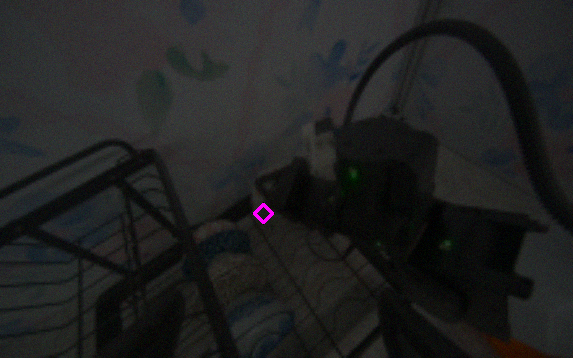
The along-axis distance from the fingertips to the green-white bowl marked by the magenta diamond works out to 225 mm.
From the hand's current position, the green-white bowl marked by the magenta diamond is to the left.
